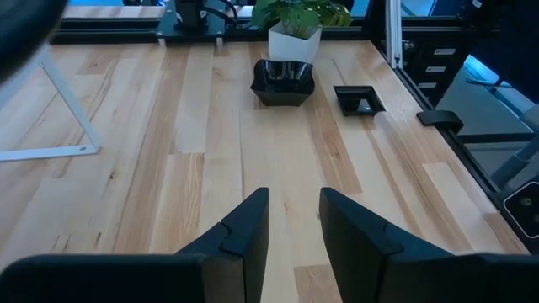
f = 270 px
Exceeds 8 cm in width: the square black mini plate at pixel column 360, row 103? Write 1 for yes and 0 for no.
0
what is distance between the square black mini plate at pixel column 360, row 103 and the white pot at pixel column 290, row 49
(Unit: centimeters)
Best guess: 13.7 cm.
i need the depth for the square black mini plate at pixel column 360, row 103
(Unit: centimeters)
I'd estimate 40.5 cm.
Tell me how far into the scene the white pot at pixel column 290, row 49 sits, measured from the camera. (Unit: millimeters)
Close to 427 mm.
